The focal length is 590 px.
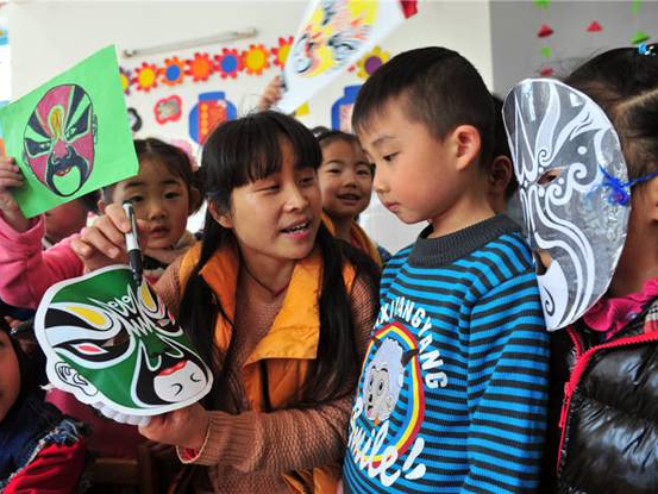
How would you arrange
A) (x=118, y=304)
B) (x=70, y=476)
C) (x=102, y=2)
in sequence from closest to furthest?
(x=118, y=304)
(x=70, y=476)
(x=102, y=2)

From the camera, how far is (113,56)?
0.86 metres

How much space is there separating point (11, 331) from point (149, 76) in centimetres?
294

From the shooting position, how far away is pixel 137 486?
105cm

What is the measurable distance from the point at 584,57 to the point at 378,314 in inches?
19.4

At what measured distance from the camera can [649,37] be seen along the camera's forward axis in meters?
2.88

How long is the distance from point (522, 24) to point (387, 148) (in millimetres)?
2569

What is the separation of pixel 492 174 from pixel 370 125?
259mm

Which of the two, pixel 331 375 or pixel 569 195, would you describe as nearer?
pixel 569 195

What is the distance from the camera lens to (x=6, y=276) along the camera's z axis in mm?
1133

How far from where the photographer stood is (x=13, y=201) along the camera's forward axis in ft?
3.49

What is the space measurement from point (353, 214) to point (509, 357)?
109 cm

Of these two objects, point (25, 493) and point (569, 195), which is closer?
point (569, 195)

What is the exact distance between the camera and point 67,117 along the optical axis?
0.92m

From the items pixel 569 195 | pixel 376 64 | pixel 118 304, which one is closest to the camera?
pixel 569 195

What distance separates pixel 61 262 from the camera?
1.28 m

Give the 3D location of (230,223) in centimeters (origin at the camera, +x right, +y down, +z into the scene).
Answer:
(-19, -5, 113)

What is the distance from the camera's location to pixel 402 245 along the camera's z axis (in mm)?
3035

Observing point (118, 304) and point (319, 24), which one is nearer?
point (118, 304)

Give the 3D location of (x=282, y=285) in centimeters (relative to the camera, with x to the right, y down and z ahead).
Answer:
(-9, 7, 114)

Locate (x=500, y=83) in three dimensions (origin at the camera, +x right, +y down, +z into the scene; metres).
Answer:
(0.86, -0.82, 2.94)

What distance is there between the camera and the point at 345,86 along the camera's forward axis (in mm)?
3317

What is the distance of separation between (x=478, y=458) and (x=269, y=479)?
448 millimetres
